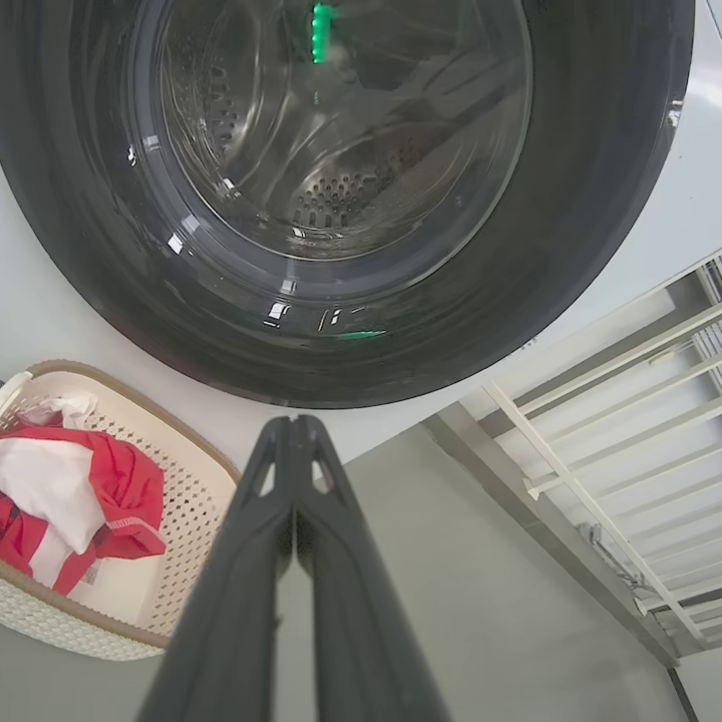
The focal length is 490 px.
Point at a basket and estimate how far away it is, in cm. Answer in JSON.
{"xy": [66, 623], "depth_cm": 42.6}
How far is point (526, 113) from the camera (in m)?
0.381
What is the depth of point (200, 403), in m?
0.574
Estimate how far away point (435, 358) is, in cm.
46.8
